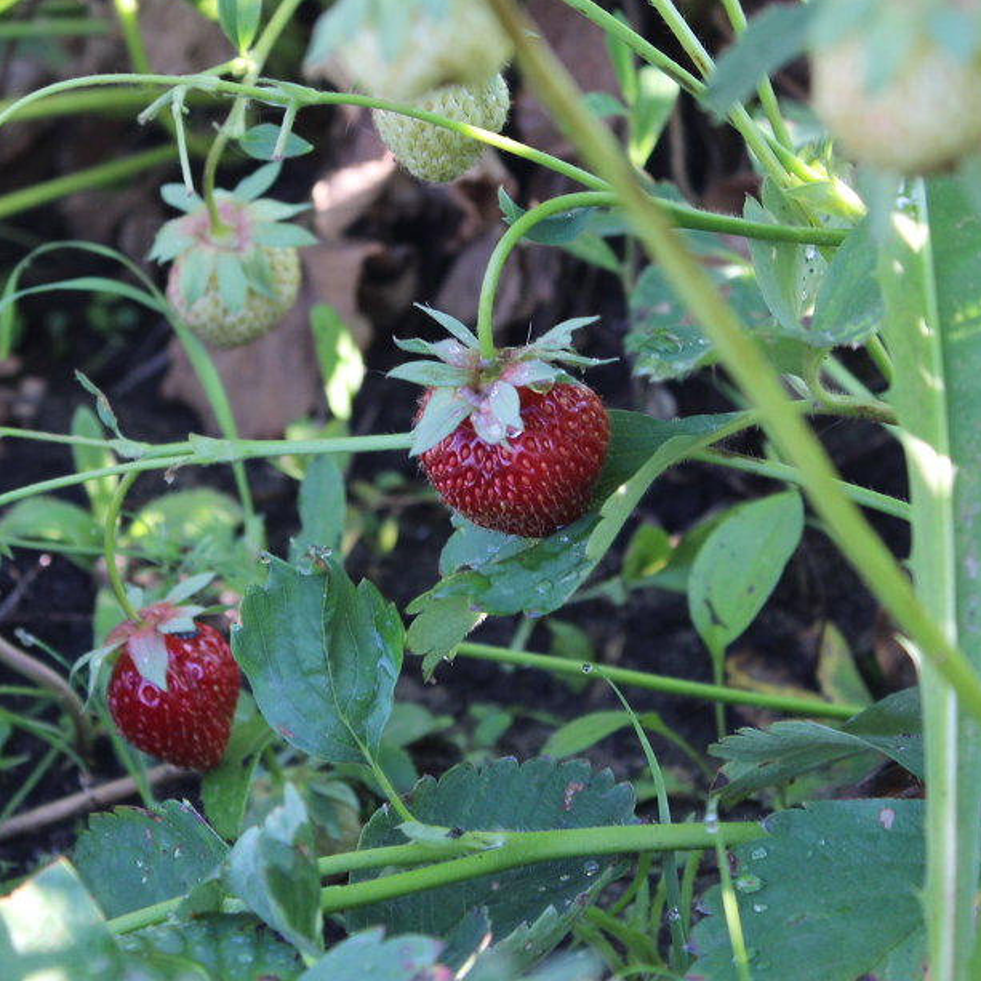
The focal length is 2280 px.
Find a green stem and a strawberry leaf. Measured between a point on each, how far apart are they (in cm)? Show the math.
Green stem: pixel (484, 858), depth ≈ 27.2 cm
Strawberry leaf: pixel (282, 874), depth ≈ 25.0 cm
Gap across the image ≈ 2.4 cm
Depth gap = 27.2 - 25.0 = 2.2 cm
Distance = √(gap across the image² + depth gap²) = √(2.4² + 2.2²) = 3.3 cm
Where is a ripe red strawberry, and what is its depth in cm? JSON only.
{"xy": [509, 431], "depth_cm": 28.6}
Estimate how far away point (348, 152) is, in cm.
49.3
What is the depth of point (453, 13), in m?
0.195
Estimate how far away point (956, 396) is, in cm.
25.1
